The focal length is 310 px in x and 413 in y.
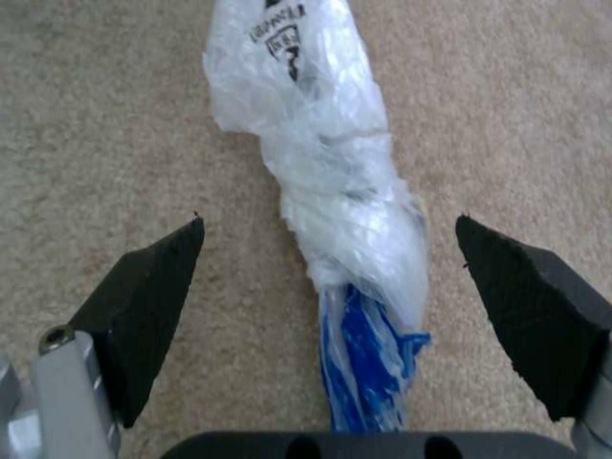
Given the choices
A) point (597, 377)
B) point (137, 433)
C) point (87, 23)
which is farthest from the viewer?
point (87, 23)

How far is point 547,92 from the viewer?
261mm

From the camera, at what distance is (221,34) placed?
126 millimetres

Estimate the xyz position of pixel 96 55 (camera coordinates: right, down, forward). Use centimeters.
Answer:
(-9.5, -5.9, 14.0)

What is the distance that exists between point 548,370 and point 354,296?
0.06 meters

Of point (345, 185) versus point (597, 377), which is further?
point (345, 185)

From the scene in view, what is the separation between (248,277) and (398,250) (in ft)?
0.21

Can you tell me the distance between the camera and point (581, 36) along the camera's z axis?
0.994ft

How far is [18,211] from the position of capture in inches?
4.55

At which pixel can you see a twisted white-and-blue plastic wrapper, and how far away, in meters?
[332,178], 0.119 meters

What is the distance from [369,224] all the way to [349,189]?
1.2cm

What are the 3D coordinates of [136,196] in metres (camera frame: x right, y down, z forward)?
(-0.071, -0.010, 0.131)

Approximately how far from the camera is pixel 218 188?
14.4 centimetres

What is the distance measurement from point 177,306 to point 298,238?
50 mm

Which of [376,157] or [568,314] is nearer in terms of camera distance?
[568,314]

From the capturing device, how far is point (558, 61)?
279 mm

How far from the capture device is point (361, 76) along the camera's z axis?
0.12 meters

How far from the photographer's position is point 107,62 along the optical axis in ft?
0.46
